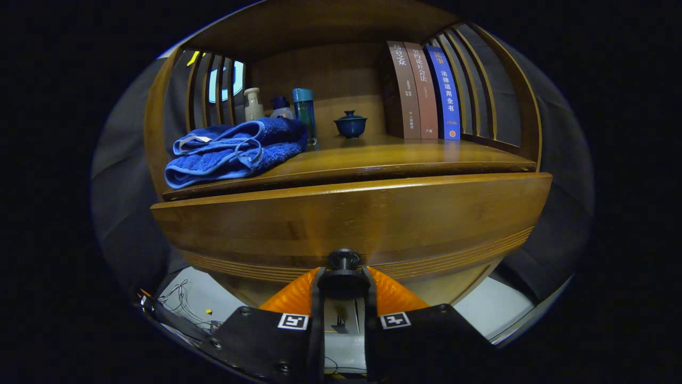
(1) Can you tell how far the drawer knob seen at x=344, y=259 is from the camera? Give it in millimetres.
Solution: The depth is 126 mm.
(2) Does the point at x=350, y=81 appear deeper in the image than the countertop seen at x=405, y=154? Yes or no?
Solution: Yes.
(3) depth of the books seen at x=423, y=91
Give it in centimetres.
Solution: I'd say 23.9 cm.
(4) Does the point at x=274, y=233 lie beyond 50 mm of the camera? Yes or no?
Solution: Yes.
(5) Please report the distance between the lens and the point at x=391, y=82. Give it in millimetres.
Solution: About 273 mm.
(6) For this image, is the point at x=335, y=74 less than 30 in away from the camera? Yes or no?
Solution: Yes.
